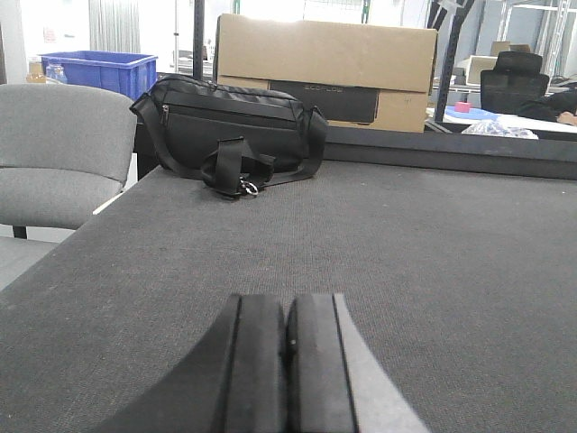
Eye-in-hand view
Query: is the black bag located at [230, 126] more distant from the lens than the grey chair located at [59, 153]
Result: No.
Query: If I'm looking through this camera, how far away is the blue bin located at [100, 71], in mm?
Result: 1466 millimetres.
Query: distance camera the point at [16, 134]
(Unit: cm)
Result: 121.6 centimetres.
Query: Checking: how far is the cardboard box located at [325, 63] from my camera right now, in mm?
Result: 938 millimetres.
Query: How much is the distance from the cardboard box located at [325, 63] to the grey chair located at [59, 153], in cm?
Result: 77.3 centimetres.
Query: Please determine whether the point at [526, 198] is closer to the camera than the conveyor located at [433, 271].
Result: No.
